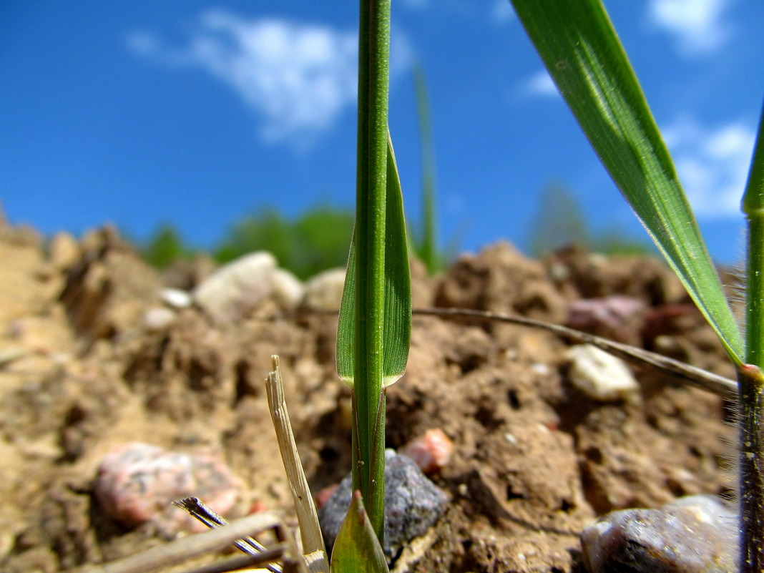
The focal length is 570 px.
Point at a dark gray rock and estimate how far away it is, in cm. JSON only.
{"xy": [398, 502], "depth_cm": 8.2}
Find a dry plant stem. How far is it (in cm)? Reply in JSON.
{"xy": [605, 345], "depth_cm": 8.4}
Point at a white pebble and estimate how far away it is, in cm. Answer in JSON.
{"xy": [599, 373], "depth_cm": 12.1}
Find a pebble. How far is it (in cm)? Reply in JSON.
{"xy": [160, 485], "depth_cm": 10.6}
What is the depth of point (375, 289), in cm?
6.5
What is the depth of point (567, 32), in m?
0.064
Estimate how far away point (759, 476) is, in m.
0.066
